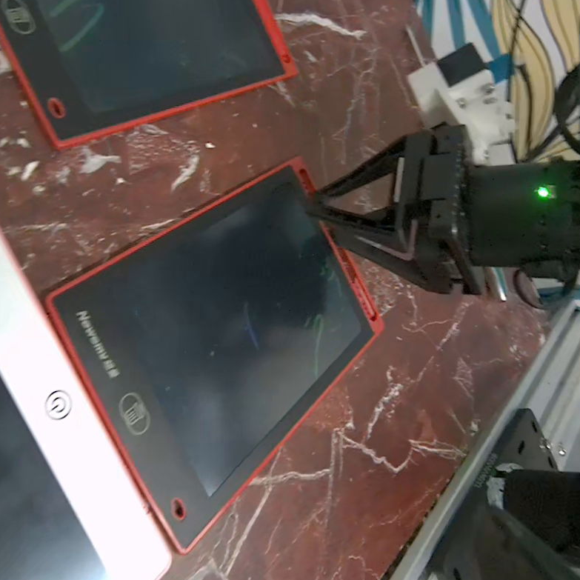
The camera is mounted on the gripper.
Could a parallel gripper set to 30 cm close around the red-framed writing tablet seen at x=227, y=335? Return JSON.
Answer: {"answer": true}
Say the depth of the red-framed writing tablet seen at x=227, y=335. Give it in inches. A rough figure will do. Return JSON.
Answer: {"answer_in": 12}
